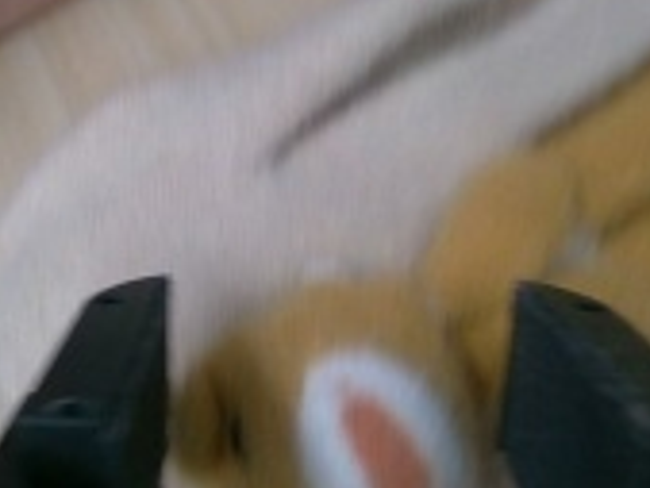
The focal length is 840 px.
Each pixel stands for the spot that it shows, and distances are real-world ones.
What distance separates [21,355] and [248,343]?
0.047 m

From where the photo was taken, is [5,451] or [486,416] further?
[486,416]

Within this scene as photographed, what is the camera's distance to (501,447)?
0.326ft

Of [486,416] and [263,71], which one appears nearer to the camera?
[486,416]

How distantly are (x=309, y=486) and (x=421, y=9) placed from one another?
0.080m

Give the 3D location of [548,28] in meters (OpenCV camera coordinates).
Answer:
(0.036, -0.035, 0.142)

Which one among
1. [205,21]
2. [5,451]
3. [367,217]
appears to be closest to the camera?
[5,451]

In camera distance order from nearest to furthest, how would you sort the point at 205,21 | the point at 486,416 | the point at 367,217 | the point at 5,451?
the point at 5,451 < the point at 486,416 < the point at 367,217 < the point at 205,21

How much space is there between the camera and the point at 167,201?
137mm

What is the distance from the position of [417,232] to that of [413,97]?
0.076ft

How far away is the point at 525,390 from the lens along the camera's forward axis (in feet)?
0.304

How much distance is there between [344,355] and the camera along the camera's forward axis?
0.324 ft

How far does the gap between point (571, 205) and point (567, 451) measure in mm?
48

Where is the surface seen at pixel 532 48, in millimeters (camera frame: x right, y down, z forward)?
(33, -32, 141)

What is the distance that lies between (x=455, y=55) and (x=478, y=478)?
73 mm

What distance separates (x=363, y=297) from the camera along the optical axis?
3.82 inches

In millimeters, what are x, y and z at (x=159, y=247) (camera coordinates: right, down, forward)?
(-26, 1, 130)

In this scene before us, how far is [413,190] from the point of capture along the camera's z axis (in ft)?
0.439

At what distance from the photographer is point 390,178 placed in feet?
0.441

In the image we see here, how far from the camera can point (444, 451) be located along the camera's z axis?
9.1 cm

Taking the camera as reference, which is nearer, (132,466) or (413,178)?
(132,466)

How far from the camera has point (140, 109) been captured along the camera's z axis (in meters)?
0.142

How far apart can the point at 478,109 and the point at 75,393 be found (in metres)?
0.088
